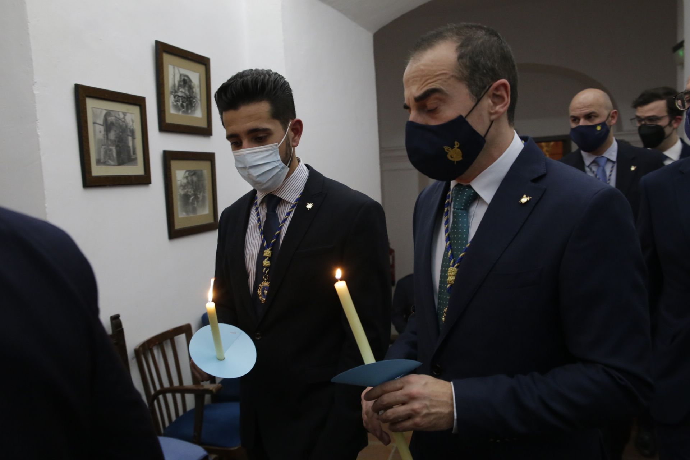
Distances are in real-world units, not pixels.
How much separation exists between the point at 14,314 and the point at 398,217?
25.9 feet

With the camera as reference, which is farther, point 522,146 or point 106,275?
point 106,275

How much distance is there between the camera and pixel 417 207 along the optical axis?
5.42 feet

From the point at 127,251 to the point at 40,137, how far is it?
759mm

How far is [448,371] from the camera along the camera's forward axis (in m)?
1.25

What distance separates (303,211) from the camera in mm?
1902

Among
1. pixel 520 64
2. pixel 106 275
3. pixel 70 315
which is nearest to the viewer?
pixel 70 315

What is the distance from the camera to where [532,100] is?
8.35 meters

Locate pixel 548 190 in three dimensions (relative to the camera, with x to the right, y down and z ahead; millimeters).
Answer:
(444, -86, 1196)

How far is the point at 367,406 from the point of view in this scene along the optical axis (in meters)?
1.29

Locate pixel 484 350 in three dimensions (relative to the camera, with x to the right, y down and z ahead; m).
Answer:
(0.30, 0.26, 1.18)

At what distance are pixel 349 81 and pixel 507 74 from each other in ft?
11.6

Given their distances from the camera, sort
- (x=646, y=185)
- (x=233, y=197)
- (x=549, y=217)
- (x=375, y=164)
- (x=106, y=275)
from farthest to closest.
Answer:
(x=375, y=164) → (x=233, y=197) → (x=106, y=275) → (x=646, y=185) → (x=549, y=217)

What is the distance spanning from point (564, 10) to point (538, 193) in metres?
7.52

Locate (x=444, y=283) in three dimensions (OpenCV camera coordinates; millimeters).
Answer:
(241, 130, 1330)

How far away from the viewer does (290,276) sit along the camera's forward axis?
5.94 ft

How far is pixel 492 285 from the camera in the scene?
1.17 metres

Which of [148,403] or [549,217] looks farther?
[148,403]

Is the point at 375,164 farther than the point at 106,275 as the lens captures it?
Yes

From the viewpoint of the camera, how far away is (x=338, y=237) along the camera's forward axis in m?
1.82

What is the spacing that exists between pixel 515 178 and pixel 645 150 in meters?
2.66

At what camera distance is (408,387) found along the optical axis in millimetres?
1092

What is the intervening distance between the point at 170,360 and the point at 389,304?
194 cm
